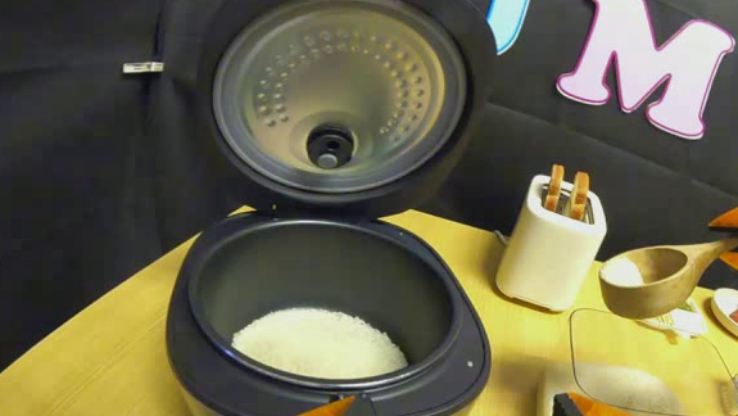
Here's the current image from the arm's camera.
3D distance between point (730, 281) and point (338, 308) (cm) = 96.0
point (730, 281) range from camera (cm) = 70.1
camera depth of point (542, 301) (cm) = 54.2
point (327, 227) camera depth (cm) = 37.6
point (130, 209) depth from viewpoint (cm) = 85.6
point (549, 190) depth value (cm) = 54.4
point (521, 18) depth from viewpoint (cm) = 68.9
